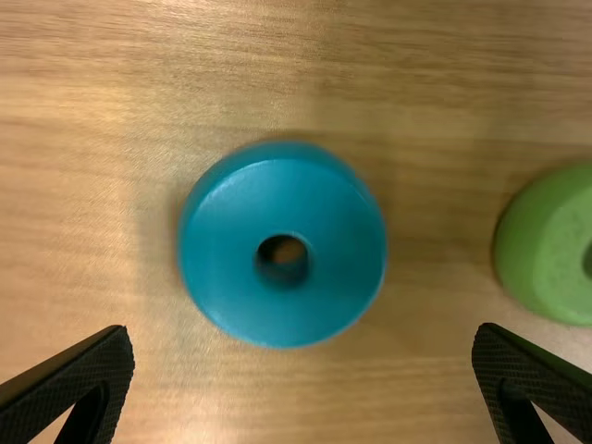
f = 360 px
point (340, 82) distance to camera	11 centimeters
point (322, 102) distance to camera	11 centimeters
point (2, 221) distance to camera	11 centimeters
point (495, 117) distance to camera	11 centimeters
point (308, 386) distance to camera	14 centimeters
